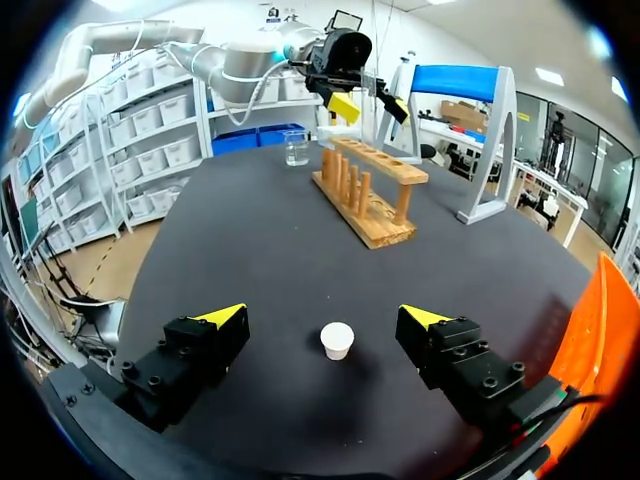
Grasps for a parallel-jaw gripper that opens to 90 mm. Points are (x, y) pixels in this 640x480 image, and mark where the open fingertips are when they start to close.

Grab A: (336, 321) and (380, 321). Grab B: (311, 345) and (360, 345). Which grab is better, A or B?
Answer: B

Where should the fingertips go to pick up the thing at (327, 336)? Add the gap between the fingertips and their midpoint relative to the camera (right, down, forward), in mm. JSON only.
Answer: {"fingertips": [[306, 345], [366, 348]], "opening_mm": 43, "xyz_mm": [9, 83, 137]}

